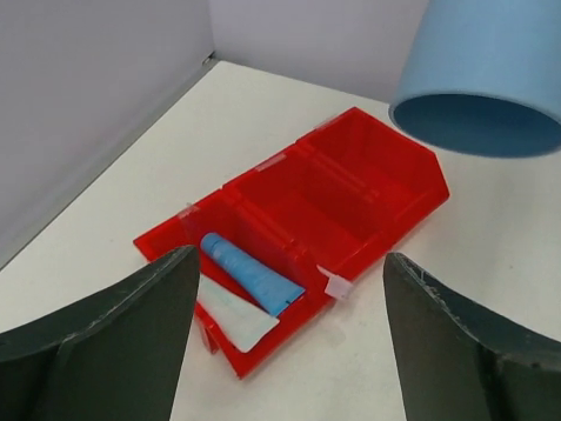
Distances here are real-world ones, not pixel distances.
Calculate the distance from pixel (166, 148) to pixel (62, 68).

Approx. 0.178 meters

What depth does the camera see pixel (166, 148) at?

Approx. 0.721 meters

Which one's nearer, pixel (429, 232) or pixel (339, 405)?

Pixel (339, 405)

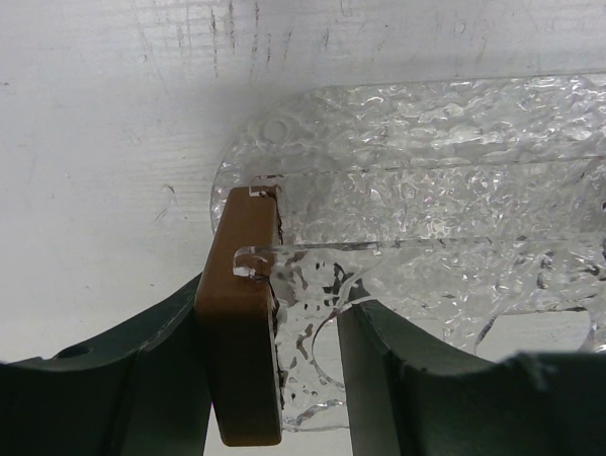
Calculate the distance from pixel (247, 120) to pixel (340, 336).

Approx. 0.094 meters

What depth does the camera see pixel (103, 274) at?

Approx. 0.197 meters

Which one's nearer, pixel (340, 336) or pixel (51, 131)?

Pixel (340, 336)

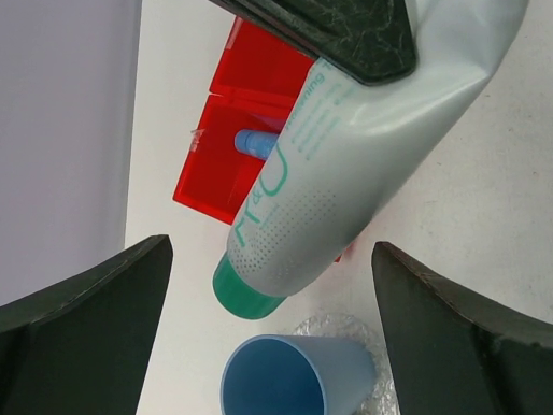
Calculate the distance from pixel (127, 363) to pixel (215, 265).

Approx. 0.395 meters

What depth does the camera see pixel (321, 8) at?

Approx. 0.095 meters

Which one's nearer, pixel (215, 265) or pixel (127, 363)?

Pixel (127, 363)

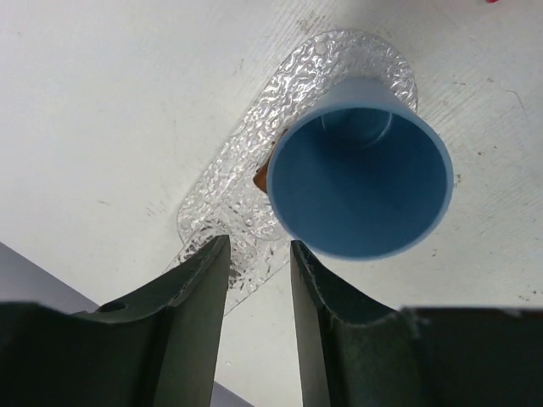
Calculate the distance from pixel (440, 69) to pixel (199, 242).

Approx. 0.287 meters

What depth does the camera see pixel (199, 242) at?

Approx. 0.384 meters

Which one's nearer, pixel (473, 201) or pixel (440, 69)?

Pixel (440, 69)

